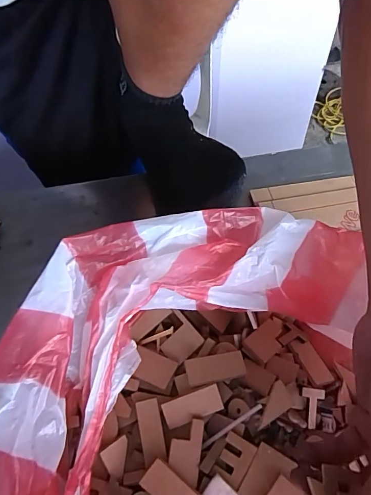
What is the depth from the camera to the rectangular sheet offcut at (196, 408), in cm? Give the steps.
Edge pixels: (163, 416), (220, 396)
True span across the view ≈ 4.1 cm
Apparent span = √((220 - 163)² + (416 - 396)²) = 60 px
Focal length ≈ 380 px
Depth = focal length · true span / apparent span = 380 · 4.1 / 60 = 26.0 cm
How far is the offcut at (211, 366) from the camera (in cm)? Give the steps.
Edge pixels: (186, 374), (244, 362)
True span across the view ≈ 4.1 cm
Apparent span = √((244 - 186)² + (374 - 362)²) = 59 px
Depth = focal length · true span / apparent span = 380 · 4.1 / 59 = 26.4 cm
